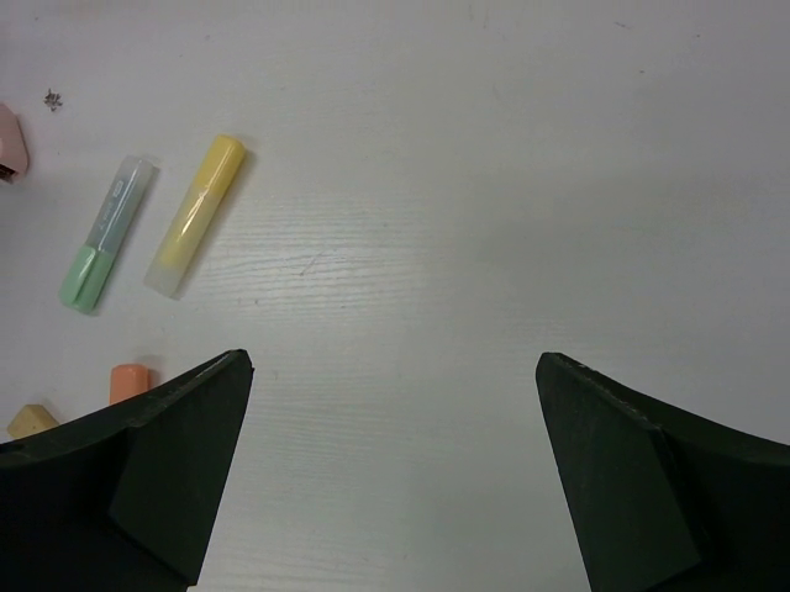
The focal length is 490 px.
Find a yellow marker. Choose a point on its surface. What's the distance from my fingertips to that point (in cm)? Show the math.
Where the fingertips would meet: pixel (390, 362), depth ≈ 14.9 cm
Yellow marker: pixel (220, 165), depth ≈ 32.9 cm
Ahead = object depth − fingertip depth = 32.9 − 14.9 = 18.0 cm
Right of the fingertips ≈ -11.6 cm
Down from the fingertips ≈ -10.8 cm
Total distance = √(ahead² + right² + down²) = √(18.0² + (-11.6)² + (-10.8)²) = 24.0 cm
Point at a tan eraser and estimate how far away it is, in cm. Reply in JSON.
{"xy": [33, 419], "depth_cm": 32.1}
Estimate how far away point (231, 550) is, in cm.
29.1
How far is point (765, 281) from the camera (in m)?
0.267
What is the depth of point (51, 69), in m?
0.398
